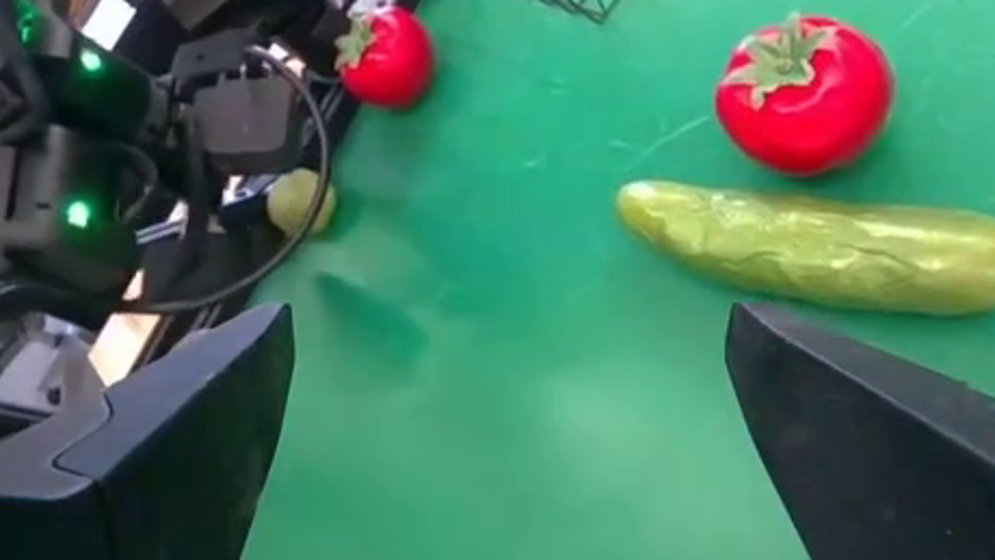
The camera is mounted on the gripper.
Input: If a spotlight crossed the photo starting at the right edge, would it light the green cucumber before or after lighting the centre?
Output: before
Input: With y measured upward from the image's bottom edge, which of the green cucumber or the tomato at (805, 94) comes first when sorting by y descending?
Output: the tomato
